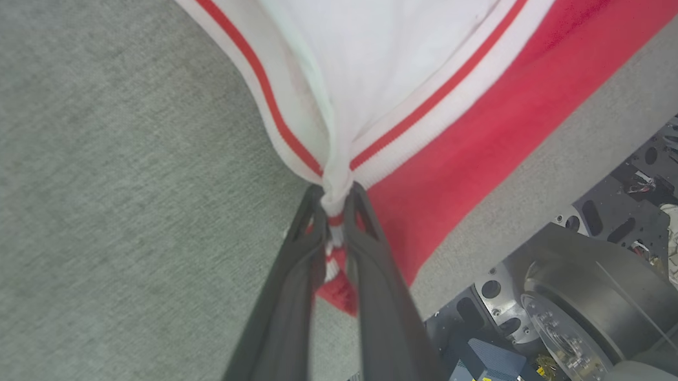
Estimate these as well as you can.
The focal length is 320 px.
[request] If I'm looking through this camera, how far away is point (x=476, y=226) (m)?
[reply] 0.14m.
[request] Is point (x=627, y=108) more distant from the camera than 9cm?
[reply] Yep.
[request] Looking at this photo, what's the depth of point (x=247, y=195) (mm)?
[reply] 115mm.
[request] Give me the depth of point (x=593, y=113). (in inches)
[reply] 5in.
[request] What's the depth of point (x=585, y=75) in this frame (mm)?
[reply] 121mm.
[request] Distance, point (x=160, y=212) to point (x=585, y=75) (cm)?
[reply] 17cm.
